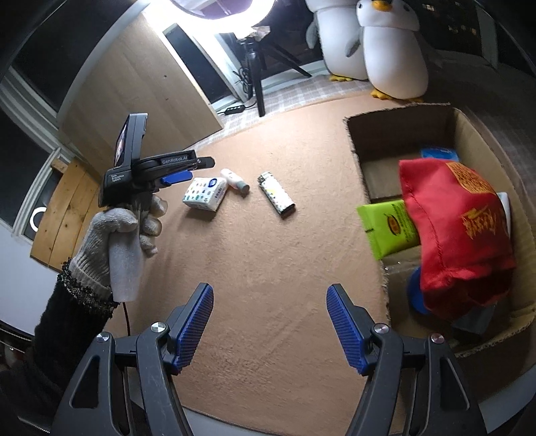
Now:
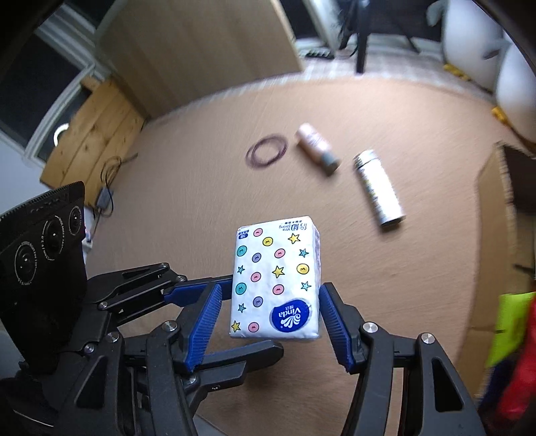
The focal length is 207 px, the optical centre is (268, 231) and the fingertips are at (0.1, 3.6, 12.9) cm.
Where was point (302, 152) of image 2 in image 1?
[225, 189]
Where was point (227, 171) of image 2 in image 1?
[172, 221]
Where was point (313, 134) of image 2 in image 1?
[230, 173]
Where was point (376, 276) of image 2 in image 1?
[285, 248]
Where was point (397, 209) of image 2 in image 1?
[289, 200]
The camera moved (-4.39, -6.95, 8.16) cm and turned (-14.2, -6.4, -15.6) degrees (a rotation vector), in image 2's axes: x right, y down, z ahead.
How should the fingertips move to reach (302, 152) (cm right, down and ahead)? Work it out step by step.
In image 1: (225, 189)
Lens distortion: too large to triangulate
Depth ≈ 23.8 cm
Right of the camera ≈ 4.2 cm
Down from the camera ≈ -9.6 cm
From the fingertips = (right, down, depth) - fingertips = (4.2, -9.6, 23.8) - (0.1, 3.6, 12.9) = (4.1, -13.2, 10.9) cm
If I closed now, would that point be between the fingertips? no
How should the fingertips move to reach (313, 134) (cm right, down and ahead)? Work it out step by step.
In image 1: (230, 173)
Lens distortion: too large to triangulate
Depth ≈ 22.2 cm
Right of the camera ≈ 5.3 cm
Down from the camera ≈ -11.4 cm
From the fingertips = (right, down, depth) - fingertips = (5.3, -11.4, 22.2) - (0.1, 3.6, 12.9) = (5.2, -15.0, 9.3) cm
If I closed now, would that point be between the fingertips? no
